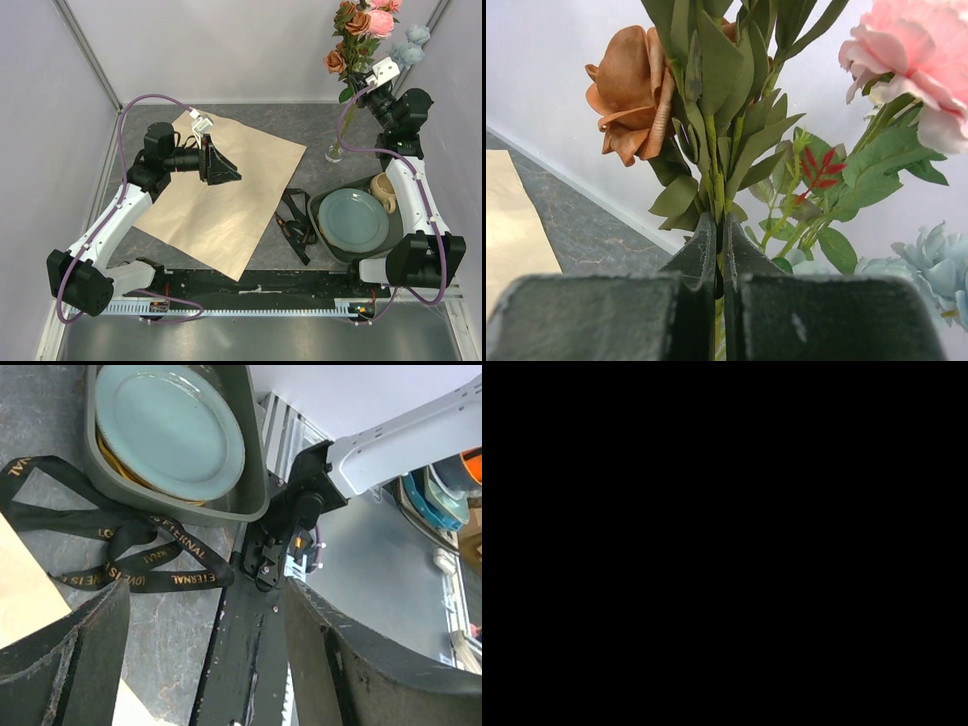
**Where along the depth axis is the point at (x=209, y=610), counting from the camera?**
524 mm

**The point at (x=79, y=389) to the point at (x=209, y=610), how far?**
325 mm

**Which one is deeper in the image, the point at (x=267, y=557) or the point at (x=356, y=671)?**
The point at (x=267, y=557)

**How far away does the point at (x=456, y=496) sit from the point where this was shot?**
922 mm

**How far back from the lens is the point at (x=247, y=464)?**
616 mm

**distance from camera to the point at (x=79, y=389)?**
531 mm

